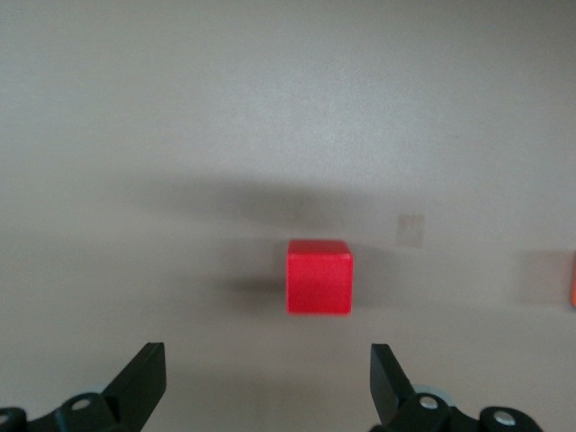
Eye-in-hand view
In this image, the spot at [156, 416] is behind the spot at [81, 104] by roughly 4.8 cm.
The estimated depth of the spot at [328, 254] from the camera is 26.2 cm.
Relative to the camera, the spot at [132, 235] sits at a depth of 30.7 cm.
The spot at [99, 265] lies at a distance from the spot at [328, 254] of about 20.7 cm.
